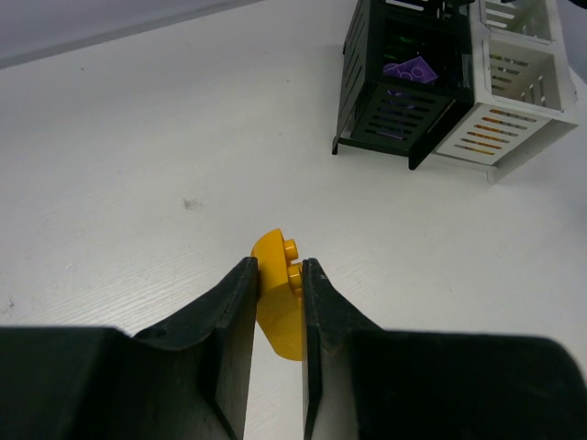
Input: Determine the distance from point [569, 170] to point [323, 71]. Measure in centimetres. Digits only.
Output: 35.9
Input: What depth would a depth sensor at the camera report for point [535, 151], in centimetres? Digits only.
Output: 38.9
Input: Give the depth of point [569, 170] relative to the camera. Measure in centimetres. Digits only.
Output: 48.0
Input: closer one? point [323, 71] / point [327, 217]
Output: point [327, 217]
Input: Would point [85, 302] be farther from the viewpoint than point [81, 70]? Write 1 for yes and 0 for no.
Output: 0
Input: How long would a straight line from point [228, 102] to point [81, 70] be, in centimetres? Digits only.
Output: 18.5
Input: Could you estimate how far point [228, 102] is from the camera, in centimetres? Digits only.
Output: 44.9
